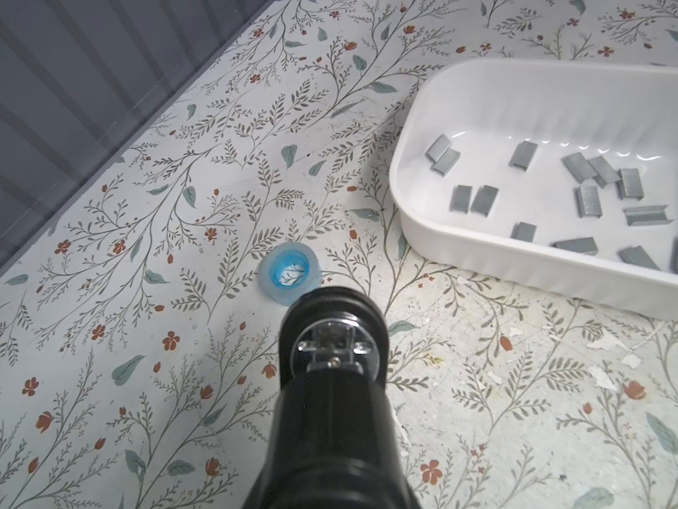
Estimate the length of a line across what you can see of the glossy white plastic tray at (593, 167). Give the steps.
True size ≈ 16.6 cm
Edge pixels: (586, 299), (599, 64)
Size in pixels = sqrt((599 - 586)^2 + (299 - 64)^2) = 235 px
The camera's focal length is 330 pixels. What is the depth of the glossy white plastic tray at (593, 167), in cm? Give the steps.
Depth = focal length * true size / size in pixels = 330 * 16.6 / 235 = 23.3 cm
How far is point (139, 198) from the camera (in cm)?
37.7
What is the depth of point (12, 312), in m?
0.345
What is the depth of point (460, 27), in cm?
38.9
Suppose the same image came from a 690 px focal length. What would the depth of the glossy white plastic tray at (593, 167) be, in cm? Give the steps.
Depth = focal length * true size / size in pixels = 690 * 16.6 / 235 = 48.7 cm
